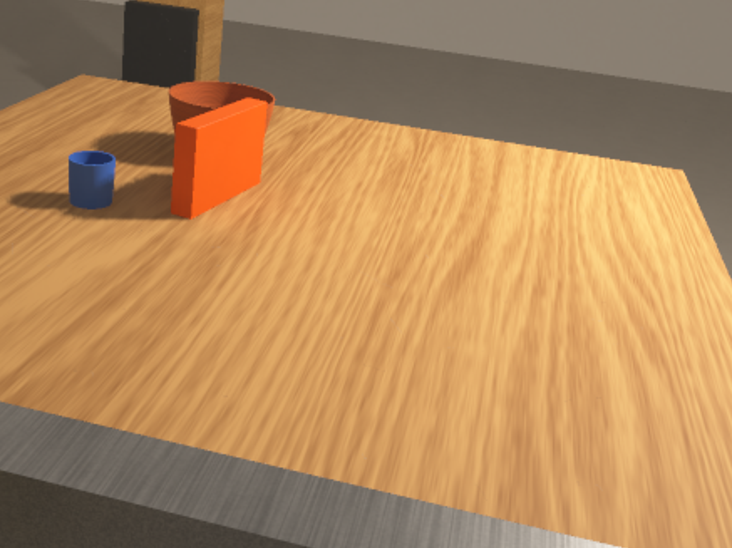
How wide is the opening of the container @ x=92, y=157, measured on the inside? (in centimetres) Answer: about 4.3 centimeters
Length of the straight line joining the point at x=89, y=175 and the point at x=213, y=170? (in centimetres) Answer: about 13.0 centimeters
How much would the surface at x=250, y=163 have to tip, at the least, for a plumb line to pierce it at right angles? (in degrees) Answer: about 90°
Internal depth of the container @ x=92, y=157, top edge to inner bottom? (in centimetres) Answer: about 4.4 centimeters
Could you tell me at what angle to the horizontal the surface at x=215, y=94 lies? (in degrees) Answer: about 81°
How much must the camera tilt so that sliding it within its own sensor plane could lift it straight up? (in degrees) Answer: about 24°
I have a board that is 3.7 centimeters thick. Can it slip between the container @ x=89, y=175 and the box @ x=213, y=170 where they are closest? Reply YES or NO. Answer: YES
